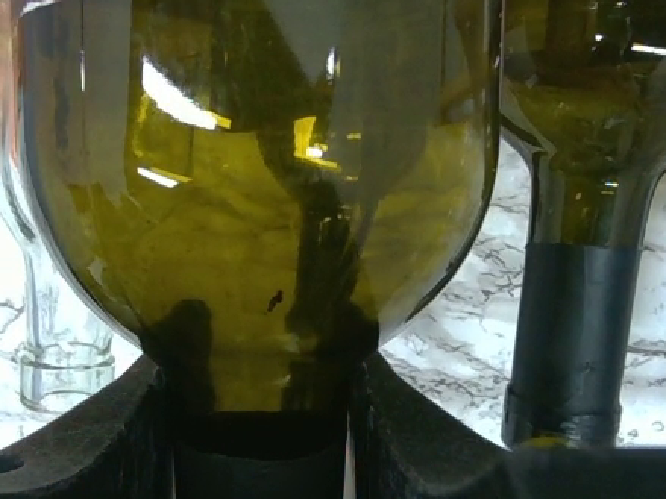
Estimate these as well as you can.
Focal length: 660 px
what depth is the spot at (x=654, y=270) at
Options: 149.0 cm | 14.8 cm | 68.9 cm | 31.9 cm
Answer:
31.9 cm
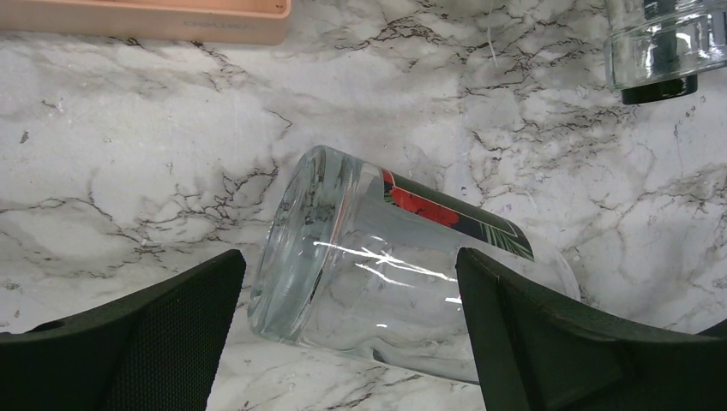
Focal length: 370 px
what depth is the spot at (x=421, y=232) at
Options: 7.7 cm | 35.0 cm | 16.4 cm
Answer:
16.4 cm
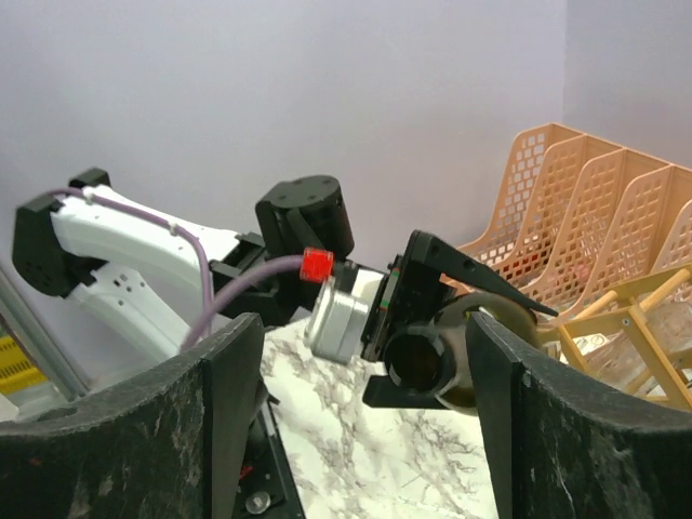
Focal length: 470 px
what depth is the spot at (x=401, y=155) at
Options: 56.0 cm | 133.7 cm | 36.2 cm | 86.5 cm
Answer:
86.5 cm
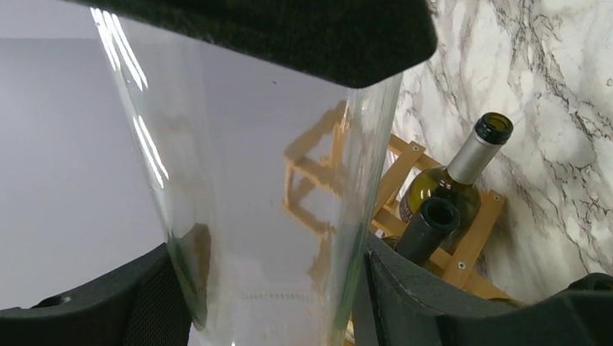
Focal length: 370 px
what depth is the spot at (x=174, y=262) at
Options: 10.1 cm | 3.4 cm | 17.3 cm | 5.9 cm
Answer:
10.1 cm
